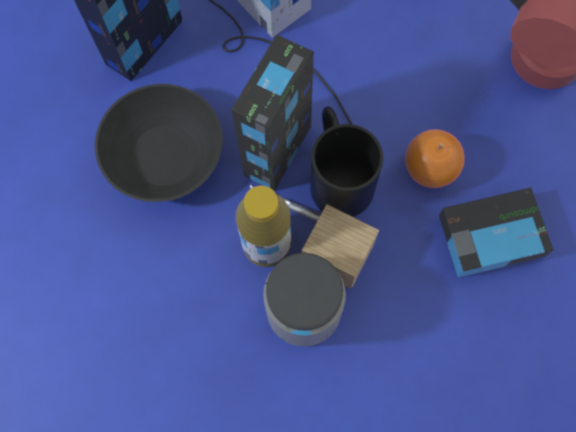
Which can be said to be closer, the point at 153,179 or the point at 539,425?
the point at 539,425

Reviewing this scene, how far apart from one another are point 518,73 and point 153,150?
16.29 inches

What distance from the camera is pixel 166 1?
0.83 m

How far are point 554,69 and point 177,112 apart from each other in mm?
410

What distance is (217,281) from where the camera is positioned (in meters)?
0.80

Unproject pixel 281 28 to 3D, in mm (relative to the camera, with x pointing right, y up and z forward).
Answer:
(-8, 214, 878)

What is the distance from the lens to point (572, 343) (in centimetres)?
77.3

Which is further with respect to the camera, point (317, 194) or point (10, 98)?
point (10, 98)

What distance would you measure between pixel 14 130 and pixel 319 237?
366mm

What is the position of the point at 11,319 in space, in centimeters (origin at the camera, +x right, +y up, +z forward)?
(-28.3, -10.6, 78.8)

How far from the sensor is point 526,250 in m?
0.77

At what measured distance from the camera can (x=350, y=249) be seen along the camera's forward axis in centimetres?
74.8

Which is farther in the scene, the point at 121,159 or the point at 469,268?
the point at 121,159

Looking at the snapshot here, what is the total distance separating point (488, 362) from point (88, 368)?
1.315 feet

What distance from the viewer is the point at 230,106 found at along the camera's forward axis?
856mm

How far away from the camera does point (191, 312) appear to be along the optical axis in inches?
31.00

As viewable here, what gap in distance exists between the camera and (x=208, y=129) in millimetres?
824

